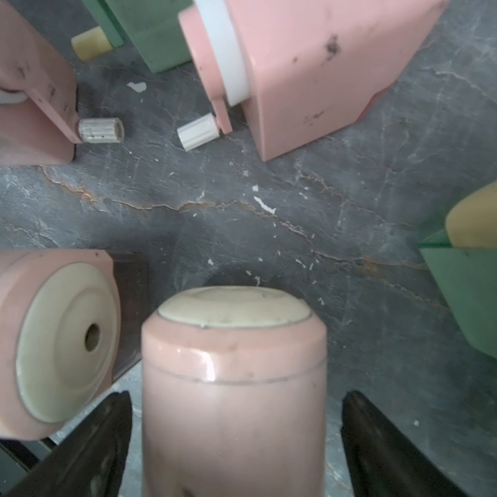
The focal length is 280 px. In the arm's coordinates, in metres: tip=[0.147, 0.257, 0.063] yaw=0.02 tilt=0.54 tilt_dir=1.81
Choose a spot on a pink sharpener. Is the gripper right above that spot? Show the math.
Pink sharpener: pixel (233, 356)
Going straight down, the gripper lands at: (236, 405)
Offset right in the picture ≈ 0.004 m
Offset up in the picture ≈ 0.026 m
Picture right, in the arm's axes = (cos(yaw), sin(yaw)) = (cos(0.02), sin(0.02)) = (1.000, 0.020)
Picture up, in the arm's axes = (-sin(yaw), cos(yaw)) = (-0.020, 1.000)
Move = offset right × picture right + offset up × picture up = 0.004 × (1.000, 0.020) + 0.026 × (-0.020, 1.000) = (0.003, 0.026) m
New position = tip + move = (0.147, 0.257) + (0.003, 0.026) = (0.150, 0.283) m
Length of the move = √(0.003² + 0.026²) = 0.026 m
Lined up (within 0.02 m)? 0.026 ≥ 0.02, so no
